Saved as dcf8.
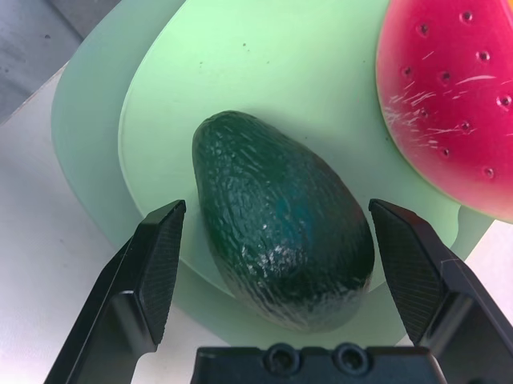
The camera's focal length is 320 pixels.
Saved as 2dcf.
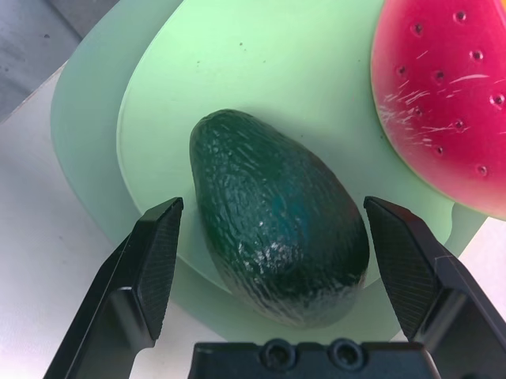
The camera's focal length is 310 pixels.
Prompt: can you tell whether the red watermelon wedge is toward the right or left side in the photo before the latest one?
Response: right

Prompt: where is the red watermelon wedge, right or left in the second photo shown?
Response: right

